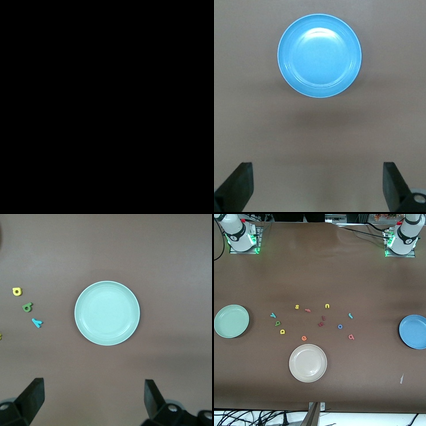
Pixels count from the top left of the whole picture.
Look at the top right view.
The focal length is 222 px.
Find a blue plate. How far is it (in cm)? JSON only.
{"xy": [319, 55], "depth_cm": 53.7}
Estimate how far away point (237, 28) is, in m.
0.527
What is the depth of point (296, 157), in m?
0.600
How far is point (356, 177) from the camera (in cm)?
61.5
